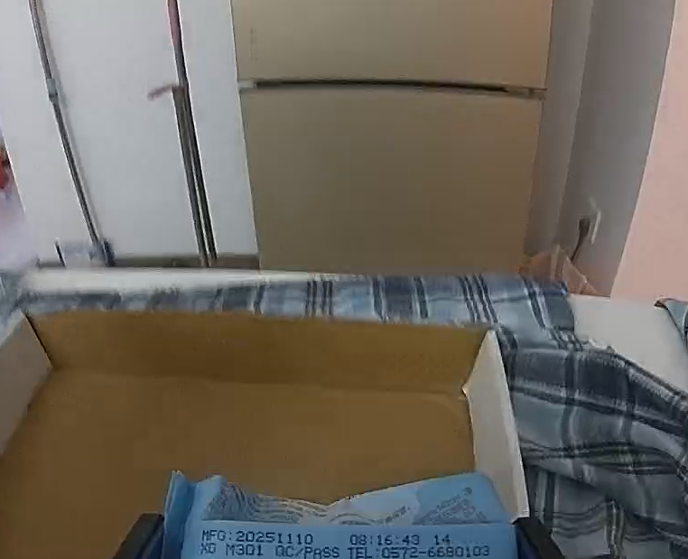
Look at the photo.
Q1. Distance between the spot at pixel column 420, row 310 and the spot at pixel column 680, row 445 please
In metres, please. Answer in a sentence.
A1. The actual distance between the spot at pixel column 420, row 310 and the spot at pixel column 680, row 445 is close to 0.172 m.

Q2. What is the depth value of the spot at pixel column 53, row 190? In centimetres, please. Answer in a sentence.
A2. From the lens, the spot at pixel column 53, row 190 is about 160.1 cm away.

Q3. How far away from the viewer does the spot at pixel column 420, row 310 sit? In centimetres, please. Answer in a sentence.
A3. The estimated depth of the spot at pixel column 420, row 310 from the camera is 32.8 cm.

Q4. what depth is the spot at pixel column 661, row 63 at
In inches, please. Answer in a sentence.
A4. Looking through the camera, the spot at pixel column 661, row 63 is about 34.8 in away.

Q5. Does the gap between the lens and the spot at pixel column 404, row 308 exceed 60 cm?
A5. No

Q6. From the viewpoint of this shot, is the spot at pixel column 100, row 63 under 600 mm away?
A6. No

